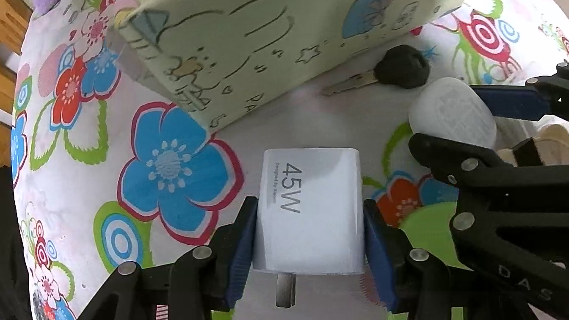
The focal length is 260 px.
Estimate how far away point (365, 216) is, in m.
0.10
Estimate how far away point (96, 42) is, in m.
0.17
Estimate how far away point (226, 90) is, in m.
0.11
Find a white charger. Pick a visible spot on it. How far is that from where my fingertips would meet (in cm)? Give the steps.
Where the fingertips would meet: at (307, 204), depth ~ 13.1 cm
White charger: at (310, 220), depth ~ 9.9 cm
Forward = object depth - fingertip depth = 9.9 - 13.1 = -3.2 cm
Right of the fingertips ~ 0.1 cm
Down from the fingertips ~ -0.2 cm
Distance = sqrt(forward**2 + right**2 + down**2) = sqrt((-3.2)**2 + 0.1**2 + (-0.2)**2) = 3.2 cm
